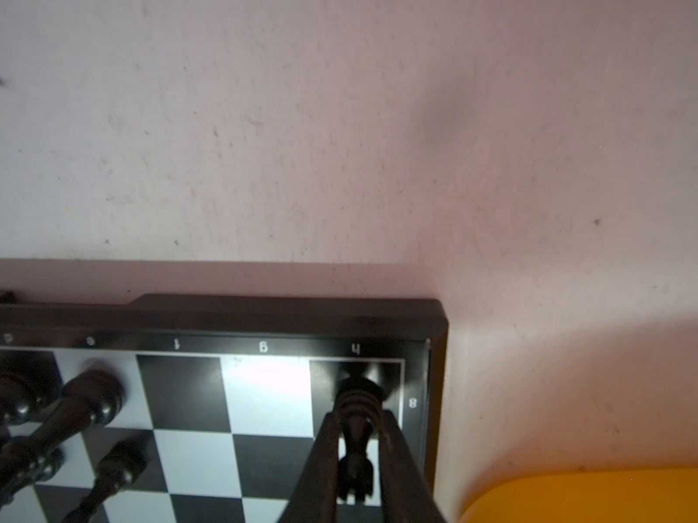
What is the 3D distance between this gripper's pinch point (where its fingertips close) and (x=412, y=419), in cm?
2.5

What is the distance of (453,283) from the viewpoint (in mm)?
106

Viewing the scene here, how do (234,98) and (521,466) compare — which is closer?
(234,98)

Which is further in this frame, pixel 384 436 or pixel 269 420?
pixel 269 420

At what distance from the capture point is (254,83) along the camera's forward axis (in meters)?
0.094

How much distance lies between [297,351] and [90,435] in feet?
0.311

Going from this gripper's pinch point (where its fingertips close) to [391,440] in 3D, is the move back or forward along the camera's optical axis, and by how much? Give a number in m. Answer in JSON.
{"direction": "back", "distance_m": 0.017}

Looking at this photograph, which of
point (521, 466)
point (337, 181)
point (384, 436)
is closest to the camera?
point (384, 436)

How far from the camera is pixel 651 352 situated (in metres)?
0.108

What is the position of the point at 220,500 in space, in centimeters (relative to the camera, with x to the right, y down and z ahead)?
(-5.4, 9.4, 12.5)

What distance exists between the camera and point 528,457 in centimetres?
12.5

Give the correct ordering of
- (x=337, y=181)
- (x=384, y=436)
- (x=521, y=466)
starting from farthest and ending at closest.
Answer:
(x=521, y=466)
(x=337, y=181)
(x=384, y=436)

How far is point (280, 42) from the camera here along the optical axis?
3.55 inches

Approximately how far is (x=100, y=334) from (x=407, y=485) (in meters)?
0.111

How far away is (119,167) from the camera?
0.105m

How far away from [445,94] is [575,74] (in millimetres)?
38

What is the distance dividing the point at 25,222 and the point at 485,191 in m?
0.170

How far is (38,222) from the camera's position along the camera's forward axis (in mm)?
114

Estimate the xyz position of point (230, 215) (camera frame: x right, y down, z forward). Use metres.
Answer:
(-0.043, -0.016, 0.107)

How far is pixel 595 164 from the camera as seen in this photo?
92 mm

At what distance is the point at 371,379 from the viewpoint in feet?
0.335

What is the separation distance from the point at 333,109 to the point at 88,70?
8.1 centimetres

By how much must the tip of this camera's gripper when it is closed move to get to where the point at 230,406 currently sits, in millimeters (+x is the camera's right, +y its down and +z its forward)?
(-45, 1, 16)

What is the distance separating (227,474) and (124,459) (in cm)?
4.0

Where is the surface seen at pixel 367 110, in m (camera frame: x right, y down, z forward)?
(0.006, -0.045, 0.093)

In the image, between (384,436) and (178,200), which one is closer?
(384,436)

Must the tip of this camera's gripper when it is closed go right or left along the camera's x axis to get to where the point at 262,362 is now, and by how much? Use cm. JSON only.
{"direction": "left", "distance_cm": 3.1}
